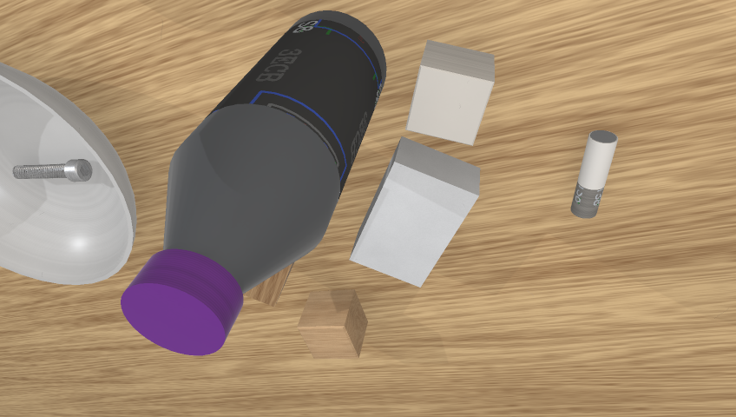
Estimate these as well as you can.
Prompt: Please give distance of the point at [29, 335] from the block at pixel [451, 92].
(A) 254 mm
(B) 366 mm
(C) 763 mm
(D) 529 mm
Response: D

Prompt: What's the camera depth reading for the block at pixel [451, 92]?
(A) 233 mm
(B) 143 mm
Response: A

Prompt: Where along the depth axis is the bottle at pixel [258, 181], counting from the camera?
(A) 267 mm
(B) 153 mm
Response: B

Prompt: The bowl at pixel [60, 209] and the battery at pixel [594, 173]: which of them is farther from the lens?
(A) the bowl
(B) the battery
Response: A

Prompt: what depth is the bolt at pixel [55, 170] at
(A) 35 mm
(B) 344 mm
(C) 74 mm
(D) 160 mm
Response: B

